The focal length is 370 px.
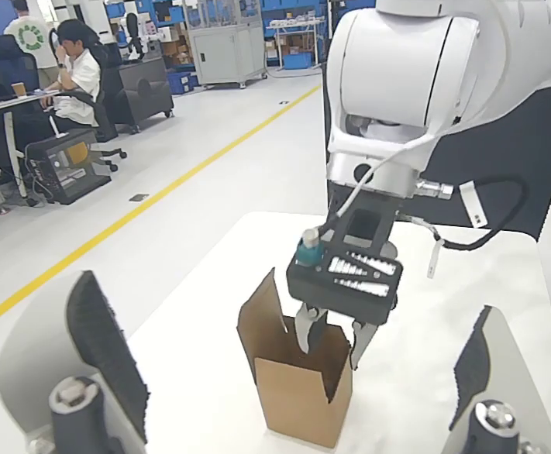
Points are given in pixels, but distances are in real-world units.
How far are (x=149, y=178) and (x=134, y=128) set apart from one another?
5.422ft

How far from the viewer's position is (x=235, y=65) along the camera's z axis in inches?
232.41

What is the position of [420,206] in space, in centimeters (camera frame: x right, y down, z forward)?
(49.1, -7.0, 126.4)

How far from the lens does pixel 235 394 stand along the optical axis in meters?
0.45

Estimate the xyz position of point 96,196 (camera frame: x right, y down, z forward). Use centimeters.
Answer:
(-134.7, -22.9, 286.7)

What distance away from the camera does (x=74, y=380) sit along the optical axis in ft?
0.26

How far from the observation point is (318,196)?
245.5cm

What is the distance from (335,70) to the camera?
0.969ft

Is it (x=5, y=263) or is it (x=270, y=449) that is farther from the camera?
(x=5, y=263)

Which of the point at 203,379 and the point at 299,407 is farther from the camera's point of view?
the point at 203,379

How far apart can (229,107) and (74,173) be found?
2503 mm

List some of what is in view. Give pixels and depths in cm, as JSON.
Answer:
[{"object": "small brown carton", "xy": [301, 395], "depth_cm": 33.8}]

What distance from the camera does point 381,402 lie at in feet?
1.34

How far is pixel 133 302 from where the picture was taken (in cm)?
168.8

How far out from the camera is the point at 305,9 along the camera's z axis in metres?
6.71

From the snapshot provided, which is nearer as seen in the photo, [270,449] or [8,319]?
[270,449]

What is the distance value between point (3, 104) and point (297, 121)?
8.148 feet
